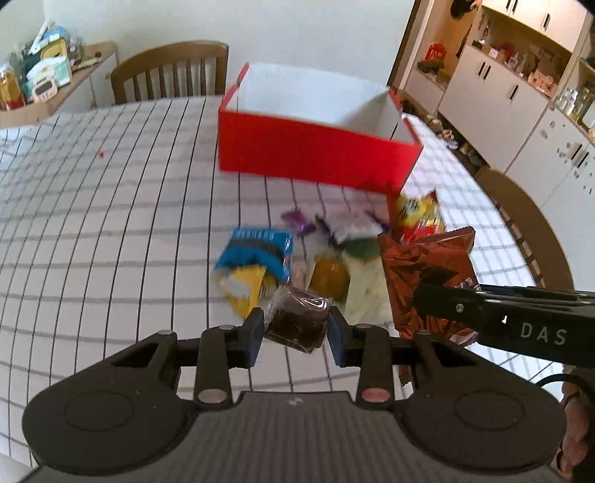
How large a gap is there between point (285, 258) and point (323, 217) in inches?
4.25

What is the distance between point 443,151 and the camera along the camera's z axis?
1.805ft

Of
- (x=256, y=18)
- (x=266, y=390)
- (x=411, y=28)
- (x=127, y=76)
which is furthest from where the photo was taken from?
(x=411, y=28)

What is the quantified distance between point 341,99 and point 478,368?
1.727 feet

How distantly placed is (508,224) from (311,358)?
621 mm

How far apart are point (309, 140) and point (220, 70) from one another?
814mm

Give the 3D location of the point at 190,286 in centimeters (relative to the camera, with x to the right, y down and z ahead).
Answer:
(-11.1, 4.2, 28.2)

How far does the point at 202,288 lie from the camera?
0.927 feet

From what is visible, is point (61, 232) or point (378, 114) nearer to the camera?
point (61, 232)

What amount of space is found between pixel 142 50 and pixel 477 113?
236.2 centimetres

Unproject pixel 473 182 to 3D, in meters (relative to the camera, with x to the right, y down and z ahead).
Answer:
(0.389, -0.141, 0.502)

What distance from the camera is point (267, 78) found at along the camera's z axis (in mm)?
446

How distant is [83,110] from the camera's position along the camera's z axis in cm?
59.8

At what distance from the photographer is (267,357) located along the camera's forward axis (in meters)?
0.252

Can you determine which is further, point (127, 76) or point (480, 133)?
point (480, 133)

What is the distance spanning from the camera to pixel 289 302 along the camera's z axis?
142mm

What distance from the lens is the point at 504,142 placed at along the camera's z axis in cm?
156.4

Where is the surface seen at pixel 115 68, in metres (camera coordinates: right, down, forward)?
(-0.554, -0.556, 0.596)

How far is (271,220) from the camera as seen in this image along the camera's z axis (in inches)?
13.84

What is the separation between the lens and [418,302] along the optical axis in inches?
5.95

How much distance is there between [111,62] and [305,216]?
1048 millimetres

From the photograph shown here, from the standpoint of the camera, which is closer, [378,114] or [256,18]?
[378,114]

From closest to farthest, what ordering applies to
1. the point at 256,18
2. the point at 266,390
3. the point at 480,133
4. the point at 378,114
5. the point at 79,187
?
the point at 266,390 < the point at 79,187 < the point at 378,114 < the point at 256,18 < the point at 480,133
